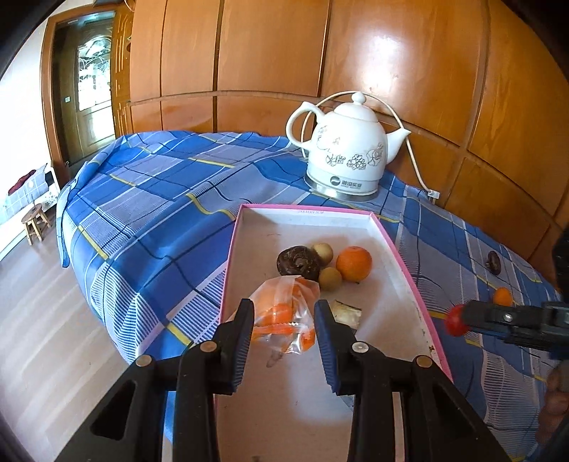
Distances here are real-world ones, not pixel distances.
range the point at (210, 283) to the point at (415, 181) = 0.519m
estimated 3D distance, the point at (456, 182) to the point at (398, 222) = 0.283m
distance between the point at (411, 123) and the point at (302, 267) = 0.458m
the point at (456, 182) z-depth = 0.399m
less depth (the point at (210, 283) vs the point at (177, 230)) = the point at (210, 283)
